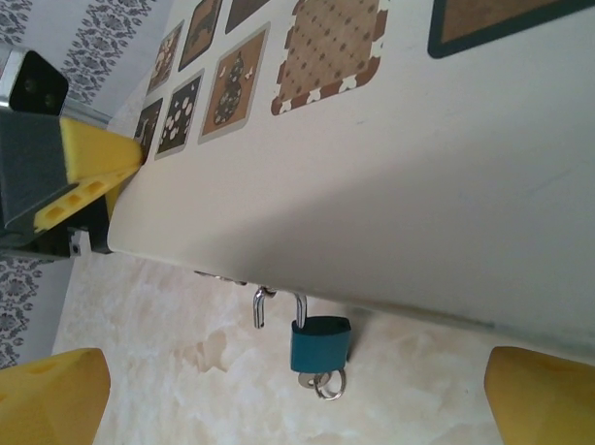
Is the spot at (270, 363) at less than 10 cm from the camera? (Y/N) N
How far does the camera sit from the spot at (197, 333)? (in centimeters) 27.9 cm
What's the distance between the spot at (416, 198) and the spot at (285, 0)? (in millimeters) 90 mm
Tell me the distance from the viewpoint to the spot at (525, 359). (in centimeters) 8.2 cm
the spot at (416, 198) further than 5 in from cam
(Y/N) N
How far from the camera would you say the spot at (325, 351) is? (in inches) 6.2 in
